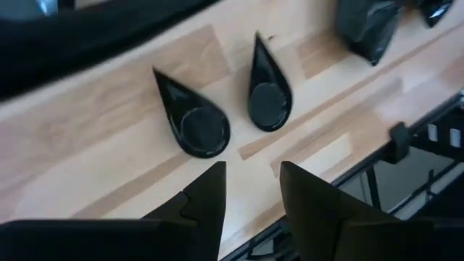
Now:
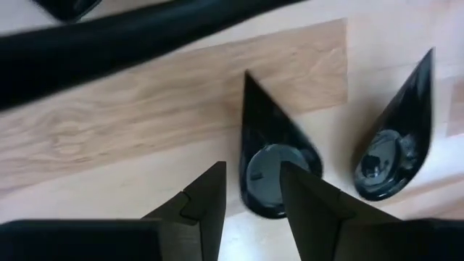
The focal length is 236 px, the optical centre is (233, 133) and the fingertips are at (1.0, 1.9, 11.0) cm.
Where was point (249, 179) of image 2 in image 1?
[181, 135]
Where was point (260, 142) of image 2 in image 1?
[181, 110]
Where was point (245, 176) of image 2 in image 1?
[179, 135]
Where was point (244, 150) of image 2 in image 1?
[171, 119]
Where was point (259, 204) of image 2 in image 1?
[192, 150]
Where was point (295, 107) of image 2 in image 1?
[199, 83]
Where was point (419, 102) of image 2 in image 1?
[267, 64]
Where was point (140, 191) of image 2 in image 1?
[115, 162]
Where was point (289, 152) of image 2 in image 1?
[203, 112]
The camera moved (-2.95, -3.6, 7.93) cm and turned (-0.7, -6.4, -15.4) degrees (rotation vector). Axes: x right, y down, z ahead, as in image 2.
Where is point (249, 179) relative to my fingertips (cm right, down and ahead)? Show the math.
Same point in image 1: (181, 135)
Lens distortion: small
Without the rotation = (181, 135) rotated by (0.7, 6.4, 15.4) degrees = (209, 122)
Shift in y = 122 - 179 = -57 px
Pixels from centre = 122 - 133 = -11 px
Depth = (focal length * move down - pixels from centre * move ahead) / shift = (236 * (-3.6) - (-11) * 7.93) / (-57) = (-849.6 - (-87.23)) / (-57) = -762.37 / (-57) = 13.4 cm
Right of the camera = (x - centre x) * depth / focal length = (249 - 233) * 13.4 / 236 = 0.9 cm
Down from the camera = (y - centre y) * depth / focal length = (179 - 133) * 13.4 / 236 = 2.6 cm
Offset = (right, down, depth) - fingertips = (0.9, 2.6, 13.4) - (1.0, 1.9, 11.0) = (-0.1, 0.7, 2.4) cm
Would closing now pinch that exact spot? no
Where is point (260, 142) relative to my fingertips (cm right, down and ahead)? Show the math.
Same point in image 1: (181, 110)
Lens distortion: small
Without the rotation = (181, 110) rotated by (0.7, 6.4, 15.4) degrees = (216, 98)
Shift in x = 216 - 260 = -44 px
Pixels from centre = 216 - 233 = -17 px
Depth = (focal length * move right - pixels from centre * move ahead) / shift = (236 * (-2.95) - (-17) * 7.93) / (-44) = (-696.2 - (-134.81)) / (-44) = -561.39 / (-44) = 12.8 cm
Right of the camera = (x - centre x) * depth / focal length = (260 - 233) * 12.8 / 236 = 1.5 cm
Down from the camera = (y - centre y) * depth / focal length = (142 - 133) * 12.8 / 236 = 0.5 cm
Offset = (right, down, depth) - fingertips = (1.5, 0.5, 12.8) - (1.0, 1.9, 11.0) = (0.5, -1.4, 1.8) cm
Would closing now pinch that exact spot? no
